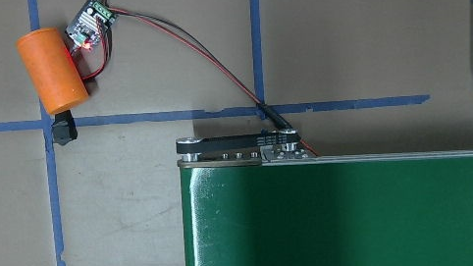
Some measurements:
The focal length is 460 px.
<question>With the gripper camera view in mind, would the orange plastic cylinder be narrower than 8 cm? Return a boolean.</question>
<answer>true</answer>
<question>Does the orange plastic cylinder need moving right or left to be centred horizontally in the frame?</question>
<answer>right</answer>
